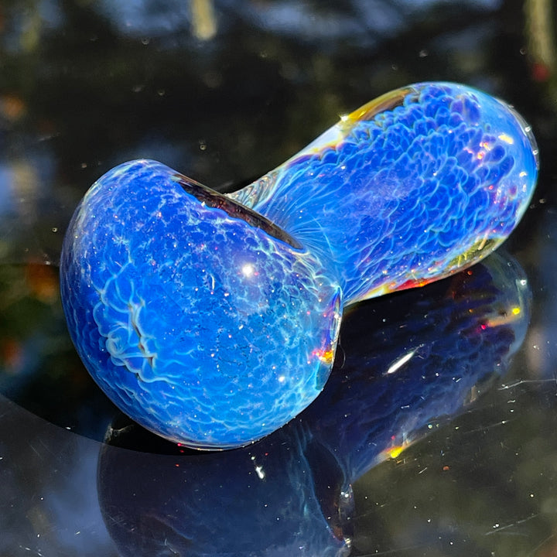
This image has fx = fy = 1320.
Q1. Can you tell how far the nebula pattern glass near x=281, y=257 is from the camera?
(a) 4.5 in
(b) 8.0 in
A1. b

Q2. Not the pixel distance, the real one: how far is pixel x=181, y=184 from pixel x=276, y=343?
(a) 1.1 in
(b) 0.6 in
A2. a

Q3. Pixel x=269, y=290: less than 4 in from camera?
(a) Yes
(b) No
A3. b

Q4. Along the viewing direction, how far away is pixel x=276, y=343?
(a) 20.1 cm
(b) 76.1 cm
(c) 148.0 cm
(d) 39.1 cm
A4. a

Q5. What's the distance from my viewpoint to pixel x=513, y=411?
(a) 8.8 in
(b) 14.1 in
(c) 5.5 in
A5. a

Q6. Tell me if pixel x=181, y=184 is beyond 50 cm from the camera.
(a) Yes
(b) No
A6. b

